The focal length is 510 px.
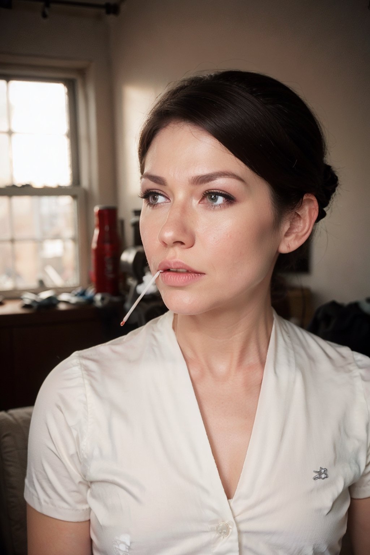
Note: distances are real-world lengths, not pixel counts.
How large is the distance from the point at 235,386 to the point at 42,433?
0.37 metres

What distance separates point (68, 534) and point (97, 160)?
2.57 m

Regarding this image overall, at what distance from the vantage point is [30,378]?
251cm

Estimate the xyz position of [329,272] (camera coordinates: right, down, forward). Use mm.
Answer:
(459, -14, 1631)

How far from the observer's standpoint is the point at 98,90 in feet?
10.4

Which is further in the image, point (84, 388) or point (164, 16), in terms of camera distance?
point (164, 16)

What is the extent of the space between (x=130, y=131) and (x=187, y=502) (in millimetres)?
2306

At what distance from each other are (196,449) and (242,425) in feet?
0.37

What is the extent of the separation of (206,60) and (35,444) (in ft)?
5.53

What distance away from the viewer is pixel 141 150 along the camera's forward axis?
1085mm

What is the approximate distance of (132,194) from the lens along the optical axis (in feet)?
9.39

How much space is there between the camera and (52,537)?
905mm

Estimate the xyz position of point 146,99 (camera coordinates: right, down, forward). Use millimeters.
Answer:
(-192, -898, 2588)

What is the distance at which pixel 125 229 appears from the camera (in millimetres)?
3041

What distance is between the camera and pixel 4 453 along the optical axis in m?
1.13

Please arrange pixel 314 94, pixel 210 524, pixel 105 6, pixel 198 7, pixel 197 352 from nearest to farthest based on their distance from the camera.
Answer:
pixel 210 524
pixel 197 352
pixel 314 94
pixel 198 7
pixel 105 6

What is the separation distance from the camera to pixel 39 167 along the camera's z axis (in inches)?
127

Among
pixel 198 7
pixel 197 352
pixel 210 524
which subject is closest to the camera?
pixel 210 524

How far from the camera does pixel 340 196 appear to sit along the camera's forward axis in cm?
150

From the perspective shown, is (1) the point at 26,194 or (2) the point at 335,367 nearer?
(2) the point at 335,367

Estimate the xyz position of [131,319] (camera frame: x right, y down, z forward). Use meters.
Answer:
(-0.20, 0.16, 1.93)

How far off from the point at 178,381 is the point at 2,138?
265cm

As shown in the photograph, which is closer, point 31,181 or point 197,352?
point 197,352
